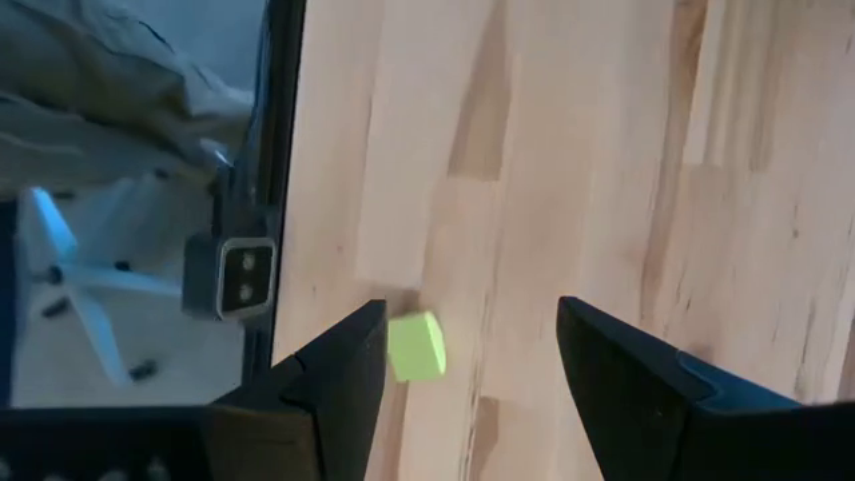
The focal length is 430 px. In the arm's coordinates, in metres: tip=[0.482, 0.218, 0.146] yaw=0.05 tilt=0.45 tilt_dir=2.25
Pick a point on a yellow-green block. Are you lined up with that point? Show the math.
Yellow-green block: at (417, 346)
Where the gripper would land: (523, 275)
Error right in the picture ≈ -0.059 m
Error up in the picture ≈ -0.042 m
Picture right, in the arm's axes = (cos(yaw), sin(yaw)) = (cos(0.05), sin(0.05)) = (0.999, 0.050)
Picture up, in the arm's axes = (-sin(yaw), cos(yaw)) = (-0.050, 0.999)
Move = error right × picture right + error up × picture up = -0.059 × (0.999, 0.050) + (-0.042) × (-0.050, 0.999) = (-0.057, -0.045) m
New position = tip + move = (0.482, 0.218) + (-0.057, -0.045) = (0.425, 0.173) m
Length of the move = √((-0.057)² + (-0.045)²) = 0.073 m
Lined up (within 0.02 m)? 0.073 ≥ 0.02, so no
